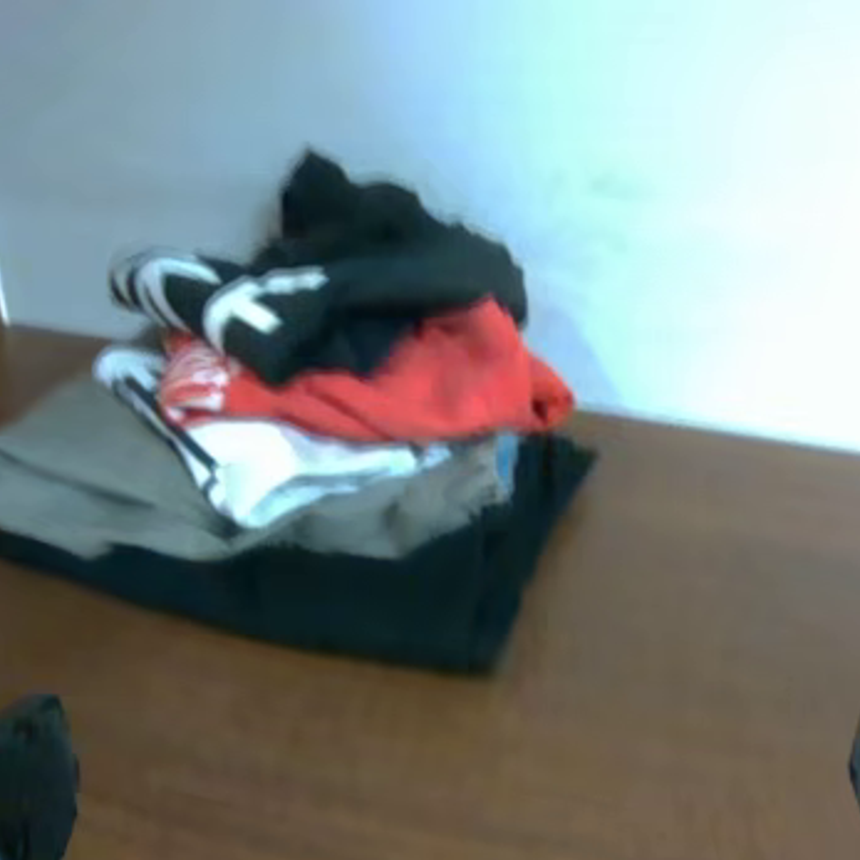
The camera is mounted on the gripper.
lateral gap to the clothes at (382, 249): left 52mm
